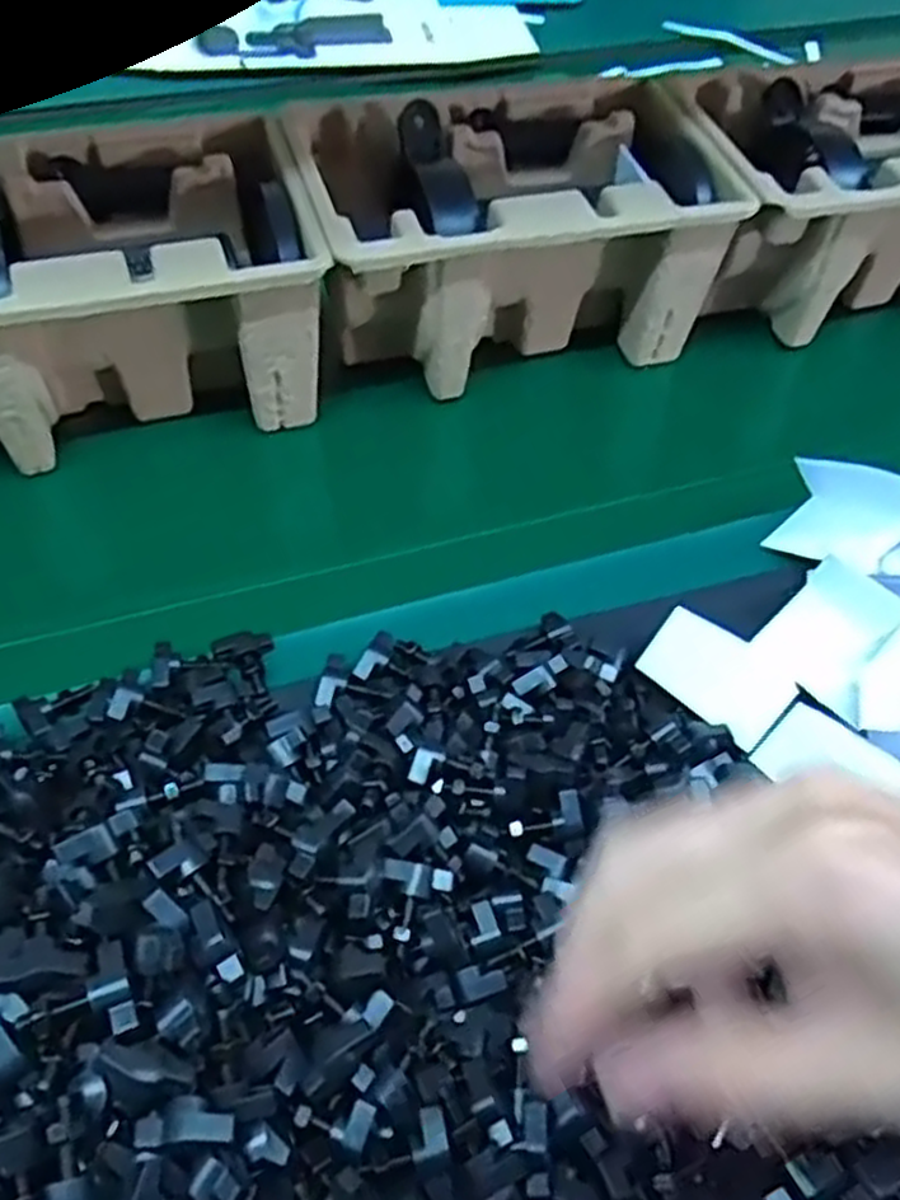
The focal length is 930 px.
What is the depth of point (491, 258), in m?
0.468
